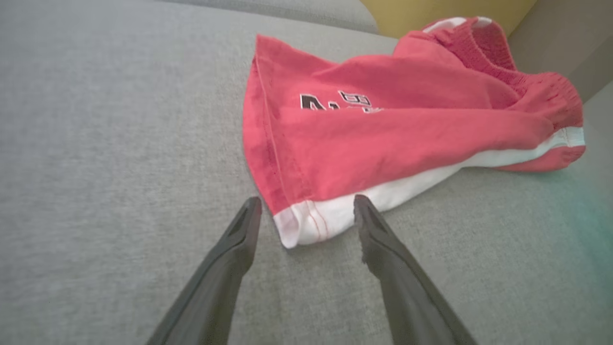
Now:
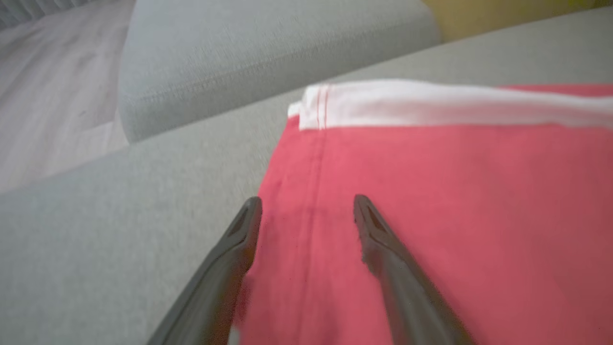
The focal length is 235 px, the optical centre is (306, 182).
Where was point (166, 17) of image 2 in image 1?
out of view
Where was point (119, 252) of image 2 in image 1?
[137, 18]
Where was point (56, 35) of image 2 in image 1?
out of view
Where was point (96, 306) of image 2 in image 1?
[120, 27]
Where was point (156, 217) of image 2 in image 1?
[162, 16]
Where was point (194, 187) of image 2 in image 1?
[188, 15]
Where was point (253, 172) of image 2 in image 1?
[224, 21]
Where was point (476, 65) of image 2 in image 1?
[368, 38]
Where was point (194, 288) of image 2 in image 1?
on the gripper
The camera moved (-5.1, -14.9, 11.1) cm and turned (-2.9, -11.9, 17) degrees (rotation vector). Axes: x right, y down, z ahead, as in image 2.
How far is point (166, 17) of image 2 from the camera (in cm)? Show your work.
In image 1: out of view, so can't triangulate
Depth by eye ~ 38.0 cm
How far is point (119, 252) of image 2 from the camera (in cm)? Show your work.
In image 1: (137, 18)
Lens distortion: too large to triangulate
Depth by eye ~ 11.5 cm
